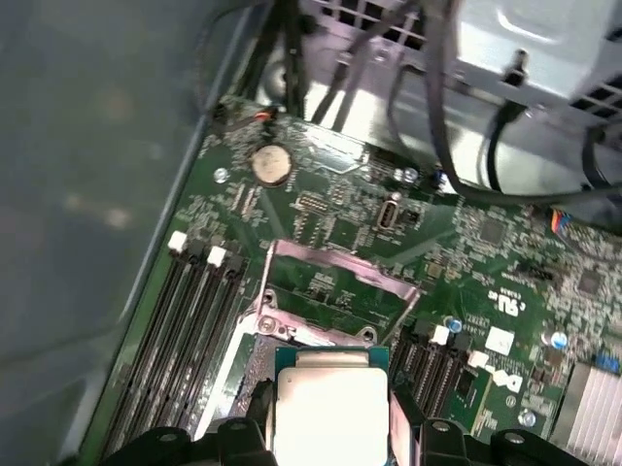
(1) Range to the cpu at pixel 330,408?
Solution: 14.7 centimetres
(2) Compared with pixel 20,354, is pixel 477,373 closer to the camera?
Solution: no
(3) Estimate the camera's range to pixel 134,139.
Solution: 14.7 centimetres
(4) Find the distance between pixel 200,72 and the camera.
Solution: 17.0 centimetres
(5) Estimate, in the real 3D scene, the distance from pixel 20,354 to the cpu at pixel 330,408.
Solution: 10.9 centimetres
(6) Find the distance between the coin battery at pixel 270,164 and the camera.
Solution: 20.1 centimetres
